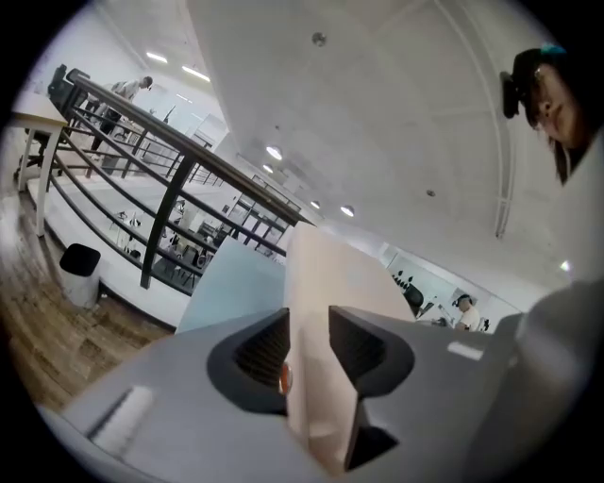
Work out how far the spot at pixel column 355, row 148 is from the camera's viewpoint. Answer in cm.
319.8

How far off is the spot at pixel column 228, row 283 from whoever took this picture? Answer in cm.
32.3

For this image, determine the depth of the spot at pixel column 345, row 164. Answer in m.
3.926

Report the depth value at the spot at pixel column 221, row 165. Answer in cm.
54.4

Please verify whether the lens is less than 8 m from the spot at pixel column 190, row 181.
yes

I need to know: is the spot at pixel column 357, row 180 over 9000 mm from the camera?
no

